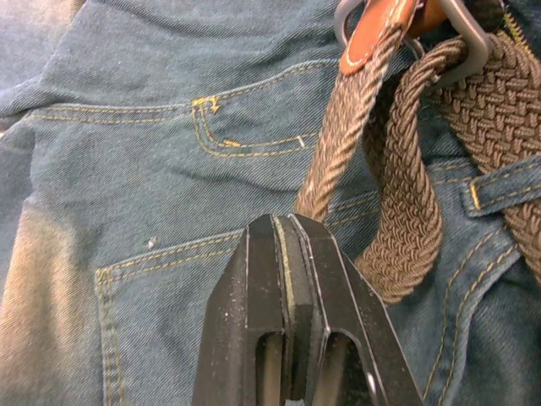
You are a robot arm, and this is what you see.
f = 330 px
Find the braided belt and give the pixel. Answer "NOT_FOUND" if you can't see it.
(406, 227)
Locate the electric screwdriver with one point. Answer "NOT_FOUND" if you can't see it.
NOT_FOUND
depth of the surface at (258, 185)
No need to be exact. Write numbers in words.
Sixteen centimetres.
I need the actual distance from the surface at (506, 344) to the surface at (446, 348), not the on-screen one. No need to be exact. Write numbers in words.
Two centimetres.
